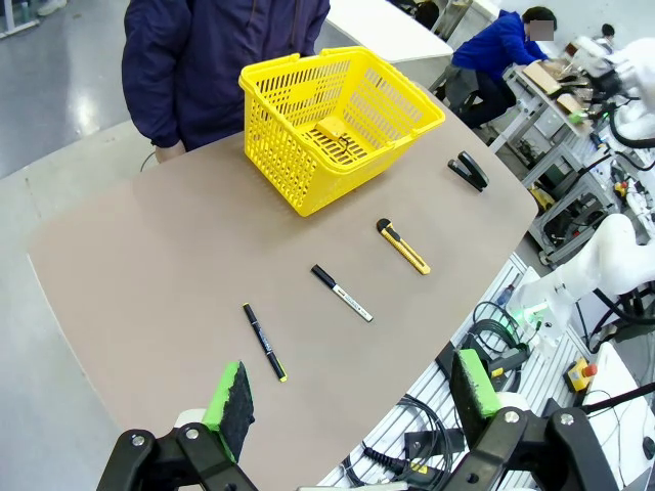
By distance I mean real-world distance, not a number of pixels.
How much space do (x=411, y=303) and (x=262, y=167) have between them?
38.2cm

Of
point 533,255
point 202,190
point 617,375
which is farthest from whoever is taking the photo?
point 533,255

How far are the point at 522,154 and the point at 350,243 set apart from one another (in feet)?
9.51

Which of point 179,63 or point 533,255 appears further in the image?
point 533,255

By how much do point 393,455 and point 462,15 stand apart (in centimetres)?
355.4

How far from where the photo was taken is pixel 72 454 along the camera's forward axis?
38.08 inches

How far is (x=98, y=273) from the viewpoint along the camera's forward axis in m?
0.50

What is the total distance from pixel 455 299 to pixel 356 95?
1.661 ft

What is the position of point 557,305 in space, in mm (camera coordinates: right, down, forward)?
(611, 112, 874)

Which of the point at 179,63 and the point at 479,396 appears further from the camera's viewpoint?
the point at 179,63

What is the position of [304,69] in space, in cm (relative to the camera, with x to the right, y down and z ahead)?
(-5.2, -36.7, 62.9)

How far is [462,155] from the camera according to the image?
906 mm

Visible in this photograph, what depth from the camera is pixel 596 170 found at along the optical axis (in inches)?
76.08

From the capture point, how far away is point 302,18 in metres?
0.72

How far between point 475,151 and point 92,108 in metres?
1.92

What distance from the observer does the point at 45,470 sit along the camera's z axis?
892 mm

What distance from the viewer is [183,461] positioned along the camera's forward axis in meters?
0.09

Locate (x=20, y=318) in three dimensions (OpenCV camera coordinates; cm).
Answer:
(-123.3, 21.6, 108.6)

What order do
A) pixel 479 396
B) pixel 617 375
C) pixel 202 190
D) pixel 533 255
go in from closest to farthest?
pixel 479 396 → pixel 202 190 → pixel 617 375 → pixel 533 255

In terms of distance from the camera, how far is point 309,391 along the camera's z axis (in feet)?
1.79

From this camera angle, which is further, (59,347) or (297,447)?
(59,347)

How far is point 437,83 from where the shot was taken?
2961 millimetres

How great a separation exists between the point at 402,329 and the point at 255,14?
2.257 feet
